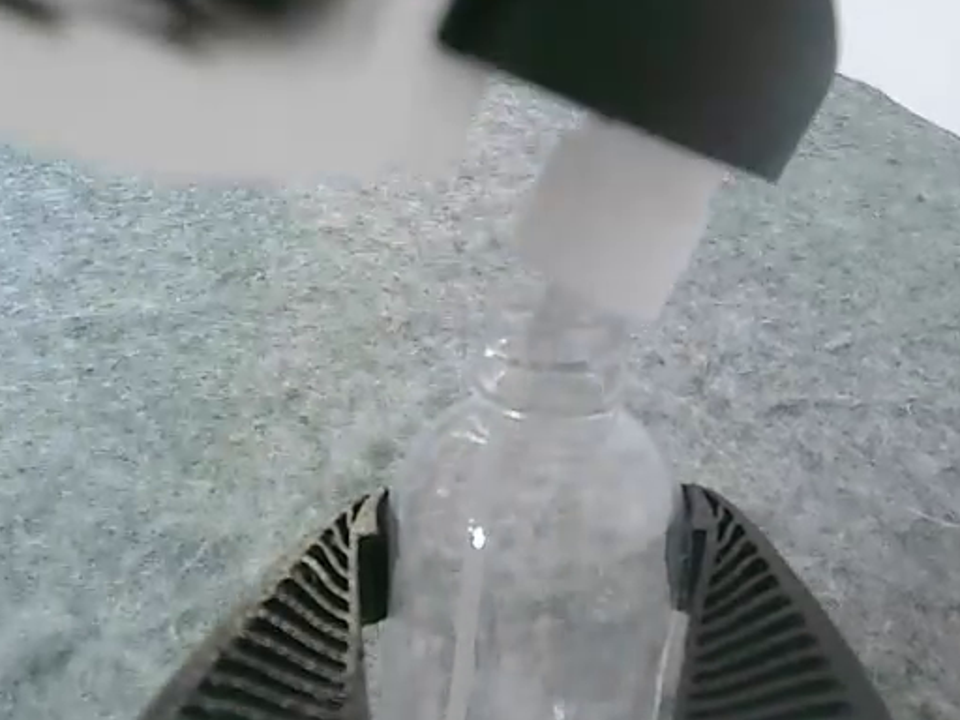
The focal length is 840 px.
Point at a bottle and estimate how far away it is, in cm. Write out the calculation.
Pixel: (525, 647)
Endpoints: (400, 536), (670, 541)
Apparent size = sqrt((670 - 400)**2 + (541 - 536)**2) = 270 px
Actual size ~ 3.9 cm
Distance = focal length * actual size / apparent size = 840 * 3.9 / 270 = 12.1 cm
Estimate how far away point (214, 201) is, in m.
0.360
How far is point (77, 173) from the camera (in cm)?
36.4
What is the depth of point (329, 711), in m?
0.081
